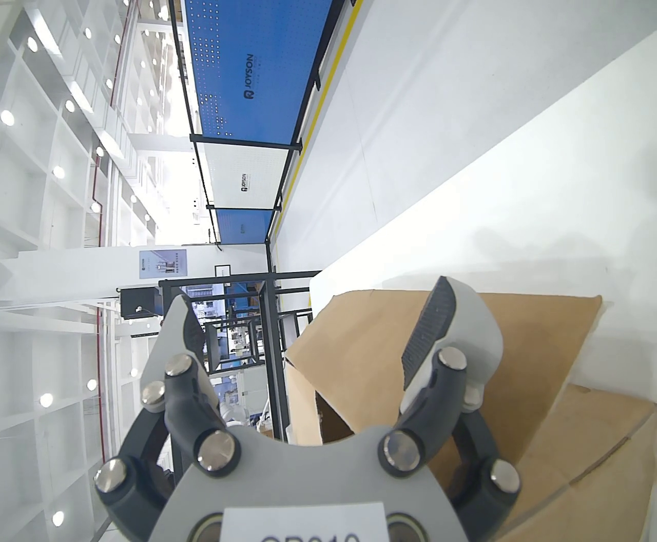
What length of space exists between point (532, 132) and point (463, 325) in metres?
0.194

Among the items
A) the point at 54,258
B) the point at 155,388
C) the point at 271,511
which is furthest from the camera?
the point at 54,258

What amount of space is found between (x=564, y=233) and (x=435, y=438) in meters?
0.191

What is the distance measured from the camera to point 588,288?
0.158 m

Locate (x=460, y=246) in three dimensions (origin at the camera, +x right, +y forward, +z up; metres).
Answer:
(0.140, 0.255, 0.023)

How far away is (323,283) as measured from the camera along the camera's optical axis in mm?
706

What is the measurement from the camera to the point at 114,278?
3.646m

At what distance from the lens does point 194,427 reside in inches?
2.50

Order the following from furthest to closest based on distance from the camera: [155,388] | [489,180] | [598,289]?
1. [489,180]
2. [598,289]
3. [155,388]

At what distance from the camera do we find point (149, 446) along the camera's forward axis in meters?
0.070

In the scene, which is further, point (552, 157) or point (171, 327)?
point (552, 157)

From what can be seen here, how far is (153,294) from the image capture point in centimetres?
377.2

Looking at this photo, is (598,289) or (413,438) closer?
(413,438)

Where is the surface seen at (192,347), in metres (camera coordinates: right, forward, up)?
(-0.051, 0.094, -0.030)

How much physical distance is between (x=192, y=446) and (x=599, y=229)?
23.9 centimetres

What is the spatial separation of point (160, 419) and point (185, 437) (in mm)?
20

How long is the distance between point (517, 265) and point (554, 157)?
0.086 meters

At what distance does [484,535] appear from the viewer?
55 millimetres

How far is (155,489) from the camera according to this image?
0.063 m

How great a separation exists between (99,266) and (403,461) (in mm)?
4919

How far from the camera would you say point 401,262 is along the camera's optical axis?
1.160ft

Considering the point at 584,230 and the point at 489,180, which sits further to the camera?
the point at 489,180

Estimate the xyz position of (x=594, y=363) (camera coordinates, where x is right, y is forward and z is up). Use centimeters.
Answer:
(18.2, 15.6, -6.4)
